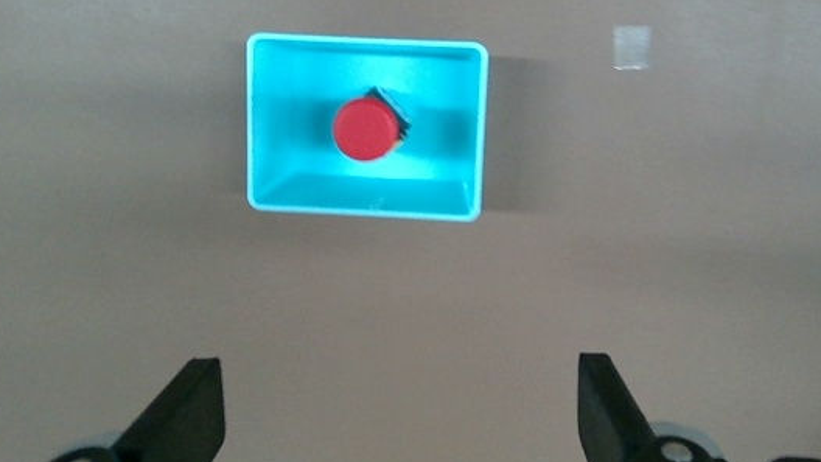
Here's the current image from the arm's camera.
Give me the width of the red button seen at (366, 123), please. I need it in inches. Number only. 1.5
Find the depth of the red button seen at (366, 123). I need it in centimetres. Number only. 35.4
